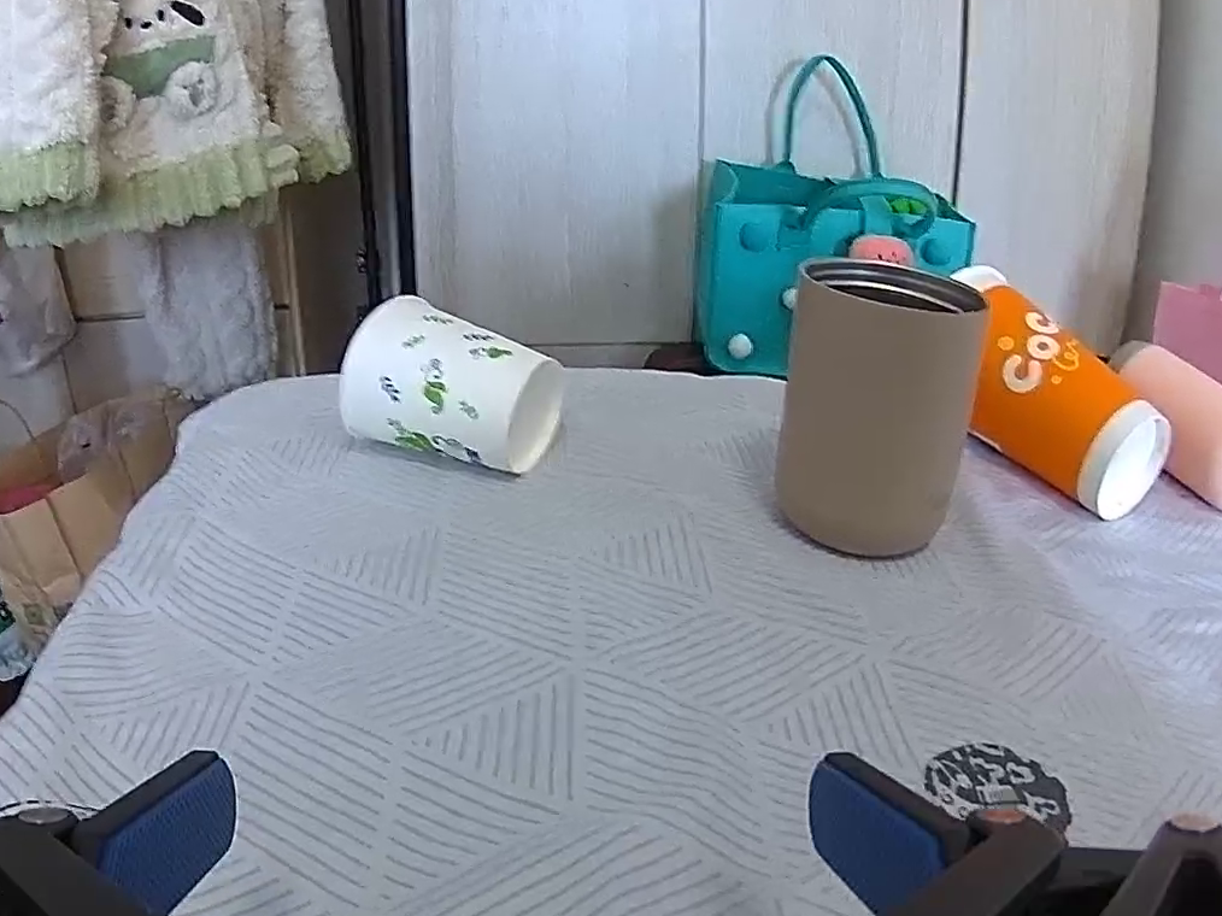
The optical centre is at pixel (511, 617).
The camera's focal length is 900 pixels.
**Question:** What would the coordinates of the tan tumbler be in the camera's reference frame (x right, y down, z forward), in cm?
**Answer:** (12.9, -7.0, 28.6)

